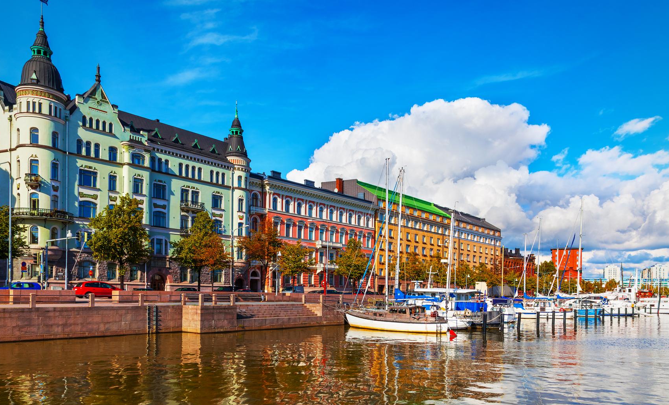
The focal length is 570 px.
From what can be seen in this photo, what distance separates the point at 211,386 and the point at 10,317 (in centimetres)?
1894

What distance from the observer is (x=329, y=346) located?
40327 millimetres

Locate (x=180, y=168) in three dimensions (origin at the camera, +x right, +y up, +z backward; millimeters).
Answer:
(-20551, 4512, -75250)

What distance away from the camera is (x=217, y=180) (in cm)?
7970

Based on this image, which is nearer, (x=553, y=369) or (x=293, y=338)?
(x=553, y=369)

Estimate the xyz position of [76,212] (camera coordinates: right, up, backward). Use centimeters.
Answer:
(-2911, -109, -6360)

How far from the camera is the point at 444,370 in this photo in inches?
1200

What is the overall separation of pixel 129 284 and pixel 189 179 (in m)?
16.5

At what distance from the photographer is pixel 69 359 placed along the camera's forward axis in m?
30.5

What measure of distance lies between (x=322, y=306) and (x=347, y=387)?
1273 inches

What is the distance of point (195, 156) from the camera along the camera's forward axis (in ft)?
251

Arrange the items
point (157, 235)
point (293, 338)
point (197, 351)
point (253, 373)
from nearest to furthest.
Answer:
point (253, 373)
point (197, 351)
point (293, 338)
point (157, 235)

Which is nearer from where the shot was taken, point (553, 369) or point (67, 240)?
point (553, 369)

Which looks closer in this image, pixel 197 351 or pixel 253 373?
pixel 253 373

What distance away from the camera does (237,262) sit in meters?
77.2

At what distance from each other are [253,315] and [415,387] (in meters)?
27.8

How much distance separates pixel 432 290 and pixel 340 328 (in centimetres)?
1260

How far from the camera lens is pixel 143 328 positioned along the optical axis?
42421mm

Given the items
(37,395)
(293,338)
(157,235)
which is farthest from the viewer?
(157,235)

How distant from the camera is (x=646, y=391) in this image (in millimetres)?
26036

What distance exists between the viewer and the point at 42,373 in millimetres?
26435

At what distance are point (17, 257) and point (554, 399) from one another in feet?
175

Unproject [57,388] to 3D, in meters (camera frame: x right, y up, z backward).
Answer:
(-11.61, -7.78, -23.54)
